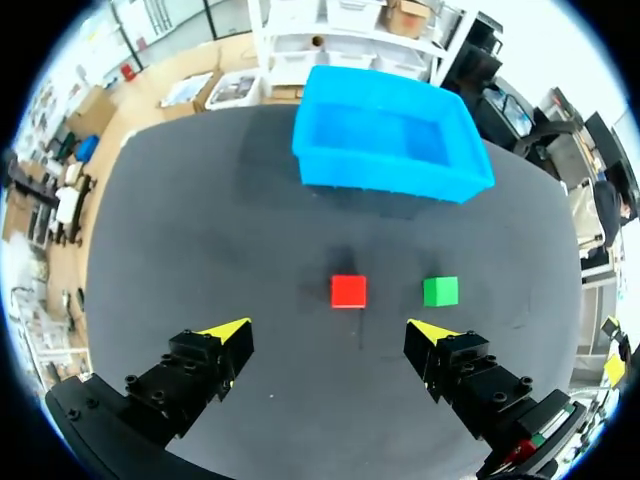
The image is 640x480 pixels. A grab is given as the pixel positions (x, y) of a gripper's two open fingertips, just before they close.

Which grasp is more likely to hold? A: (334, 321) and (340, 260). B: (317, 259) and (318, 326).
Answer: A

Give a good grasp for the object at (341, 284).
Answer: [[319, 291], [370, 291]]

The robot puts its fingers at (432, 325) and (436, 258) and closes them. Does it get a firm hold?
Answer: Yes

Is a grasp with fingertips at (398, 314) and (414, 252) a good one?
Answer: No

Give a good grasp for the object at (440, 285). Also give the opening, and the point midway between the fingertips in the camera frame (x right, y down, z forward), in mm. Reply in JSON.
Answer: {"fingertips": [[434, 313], [437, 270]], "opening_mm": 50, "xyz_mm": [122, 54, 214]}

